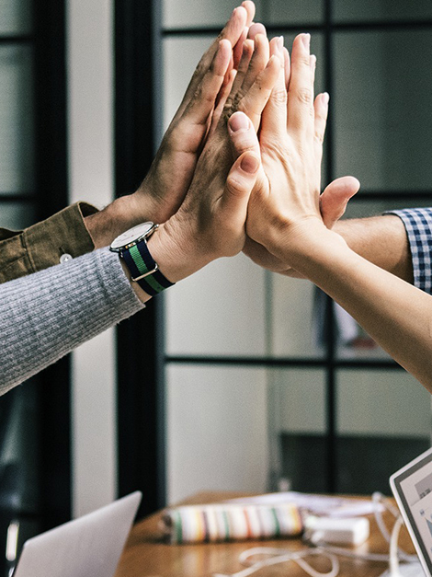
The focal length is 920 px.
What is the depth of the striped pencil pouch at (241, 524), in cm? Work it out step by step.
Opposite edges: (164, 525), (302, 518)
Physical size ≈ 30.1 cm
Apparent size = √((302 - 164)² + (525 - 518)²) = 138 px
Depth = focal length × physical size / apparent size = 920 × 30.1 / 138 = 200.7 cm
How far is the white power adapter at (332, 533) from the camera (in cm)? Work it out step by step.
Opposite edges: (304, 530), (369, 532)
Physical size ≈ 14.1 cm
Apparent size = √((369 - 304)² + (532 - 530)²) = 65 px
Depth = focal length × physical size / apparent size = 920 × 14.1 / 65 = 199.6 cm
